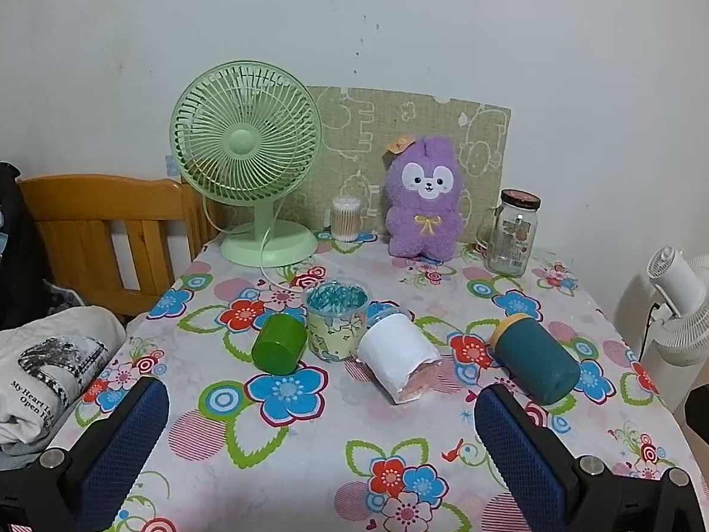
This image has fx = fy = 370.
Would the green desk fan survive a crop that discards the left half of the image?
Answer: no
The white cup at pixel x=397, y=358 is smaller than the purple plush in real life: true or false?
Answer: true
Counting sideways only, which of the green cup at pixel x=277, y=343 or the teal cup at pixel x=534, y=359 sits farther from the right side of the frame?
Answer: the green cup
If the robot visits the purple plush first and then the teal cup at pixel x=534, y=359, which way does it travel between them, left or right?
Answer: right
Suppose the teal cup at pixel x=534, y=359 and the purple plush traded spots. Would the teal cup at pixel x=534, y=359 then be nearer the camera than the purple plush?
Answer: no
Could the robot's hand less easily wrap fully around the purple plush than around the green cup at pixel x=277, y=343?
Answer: yes
